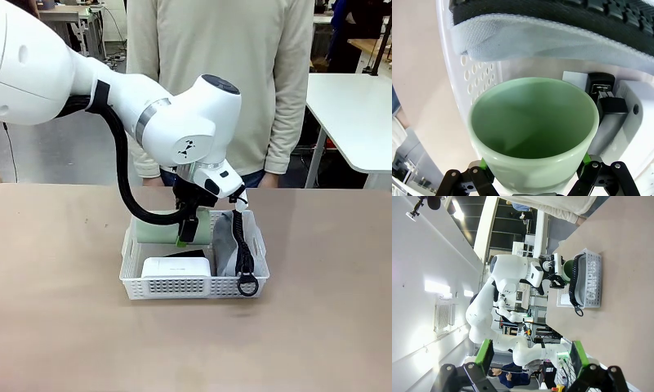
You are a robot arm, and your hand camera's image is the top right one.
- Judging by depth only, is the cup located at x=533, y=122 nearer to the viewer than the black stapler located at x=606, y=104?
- no
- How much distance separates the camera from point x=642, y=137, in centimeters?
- 11.7 cm
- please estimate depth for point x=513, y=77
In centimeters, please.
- 17.3 cm
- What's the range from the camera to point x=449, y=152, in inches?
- 11.5 in
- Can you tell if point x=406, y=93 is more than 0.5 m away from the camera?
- no
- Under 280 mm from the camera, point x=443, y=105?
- yes
